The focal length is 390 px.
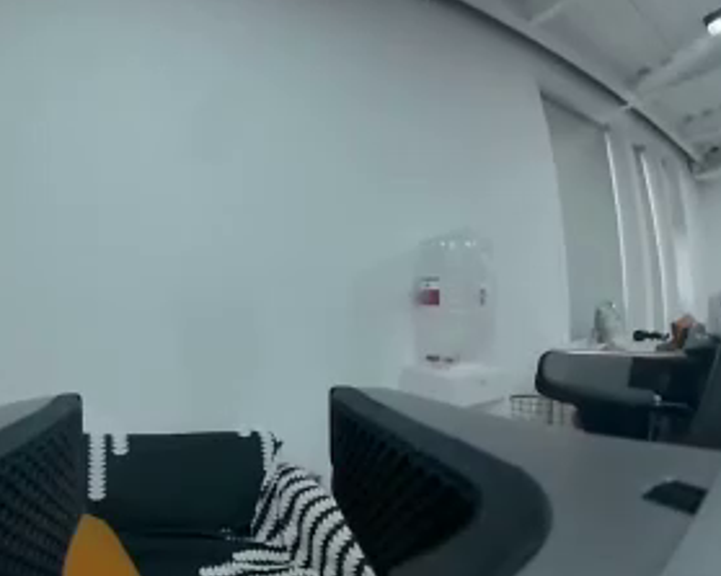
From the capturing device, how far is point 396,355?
156.1 centimetres

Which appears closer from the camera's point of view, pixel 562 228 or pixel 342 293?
pixel 342 293

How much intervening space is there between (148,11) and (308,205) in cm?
92.7

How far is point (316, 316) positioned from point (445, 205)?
0.801 meters

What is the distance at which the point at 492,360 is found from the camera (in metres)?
1.538

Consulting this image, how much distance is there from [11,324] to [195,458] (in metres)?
0.650

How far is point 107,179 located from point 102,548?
99.9cm

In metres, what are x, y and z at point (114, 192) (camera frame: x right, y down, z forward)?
(-0.707, -0.267, 0.961)

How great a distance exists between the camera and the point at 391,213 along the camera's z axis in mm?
1573

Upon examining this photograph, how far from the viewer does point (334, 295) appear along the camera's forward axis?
4.601 feet

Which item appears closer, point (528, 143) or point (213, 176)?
point (213, 176)

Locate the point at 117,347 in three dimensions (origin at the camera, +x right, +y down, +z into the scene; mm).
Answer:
(-666, 198, 972)

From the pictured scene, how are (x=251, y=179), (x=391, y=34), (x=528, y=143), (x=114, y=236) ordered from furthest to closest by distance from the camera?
(x=528, y=143), (x=391, y=34), (x=251, y=179), (x=114, y=236)

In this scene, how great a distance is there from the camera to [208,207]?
3.730ft

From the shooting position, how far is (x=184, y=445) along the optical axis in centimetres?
104.6

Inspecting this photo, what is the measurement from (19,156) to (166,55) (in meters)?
0.614

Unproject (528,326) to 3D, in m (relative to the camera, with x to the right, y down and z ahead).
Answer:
(0.846, 0.207, 2.074)

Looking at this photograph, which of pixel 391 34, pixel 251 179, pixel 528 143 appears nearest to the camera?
pixel 251 179

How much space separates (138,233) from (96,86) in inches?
20.22

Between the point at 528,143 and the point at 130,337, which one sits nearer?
the point at 130,337

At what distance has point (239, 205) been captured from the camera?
3.934ft

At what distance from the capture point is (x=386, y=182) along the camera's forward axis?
1.569m

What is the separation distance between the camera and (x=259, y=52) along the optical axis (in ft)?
4.134
